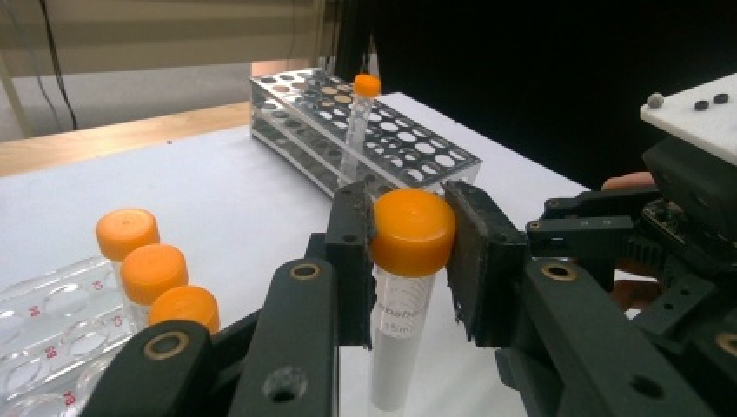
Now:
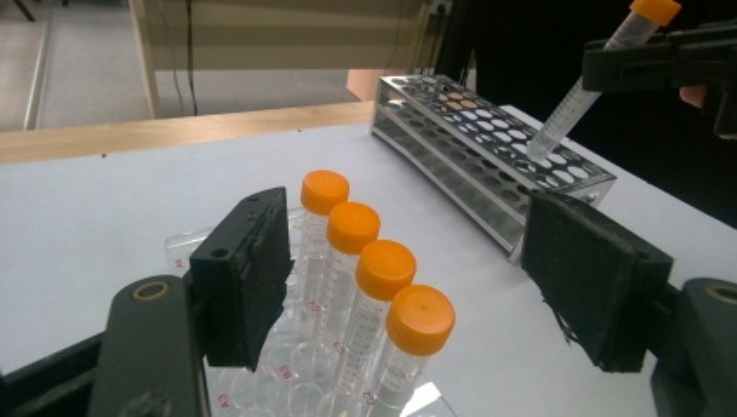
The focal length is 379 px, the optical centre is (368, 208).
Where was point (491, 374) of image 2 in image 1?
[370, 376]
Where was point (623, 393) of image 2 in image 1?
[494, 367]
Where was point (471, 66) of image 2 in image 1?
[372, 51]
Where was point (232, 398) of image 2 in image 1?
out of view
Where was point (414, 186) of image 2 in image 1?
[296, 189]
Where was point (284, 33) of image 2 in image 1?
[168, 28]
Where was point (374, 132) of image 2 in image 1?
[254, 135]
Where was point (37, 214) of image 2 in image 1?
out of view
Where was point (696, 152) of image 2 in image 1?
[571, 119]
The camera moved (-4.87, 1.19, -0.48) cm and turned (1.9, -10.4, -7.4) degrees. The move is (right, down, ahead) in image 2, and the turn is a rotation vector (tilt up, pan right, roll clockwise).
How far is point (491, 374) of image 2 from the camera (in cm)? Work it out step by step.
Match in image 1: (370, 376)
Lens distortion: small
Corrected for the turn = (370, 376) rotated by (-1.9, 10.4, 7.4) degrees = (417, 397)
Shift in x = 417 - 491 = -74 px
Pixels from centre = 417 - 368 = 49 px
Depth = (focal length * move right - pixels from centre * move ahead) / shift = (379 * (-4.87) - 49 * (-0.48)) / (-74) = (-1845.73 - (-23.52)) / (-74) = -1822.21 / (-74) = 24.6 cm
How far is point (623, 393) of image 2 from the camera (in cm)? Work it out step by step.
Match in image 1: (494, 367)
Lens distortion: small
Corrected for the turn = (494, 367) rotated by (-1.9, 10.4, 7.4) degrees = (553, 416)
Shift in x = 553 - 623 = -70 px
Pixels from centre = 553 - 368 = 185 px
Depth = (focal length * move right - pixels from centre * move ahead) / shift = (379 * (-4.87) - 185 * (-0.48)) / (-70) = (-1845.73 - (-88.8)) / (-70) = -1756.93 / (-70) = 25.1 cm
